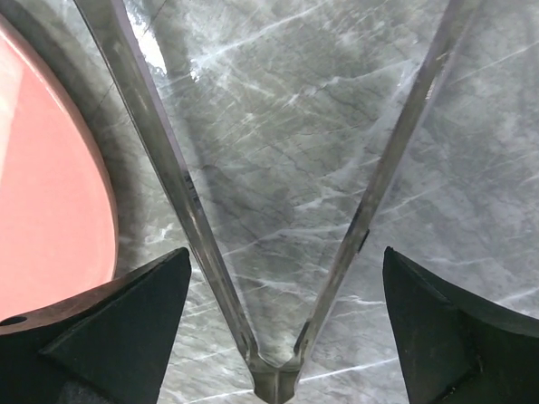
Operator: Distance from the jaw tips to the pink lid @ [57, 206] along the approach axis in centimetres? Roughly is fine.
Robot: 2
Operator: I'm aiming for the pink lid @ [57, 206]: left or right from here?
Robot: left
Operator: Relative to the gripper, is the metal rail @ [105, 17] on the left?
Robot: Yes
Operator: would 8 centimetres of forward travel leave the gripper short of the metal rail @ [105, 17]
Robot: No
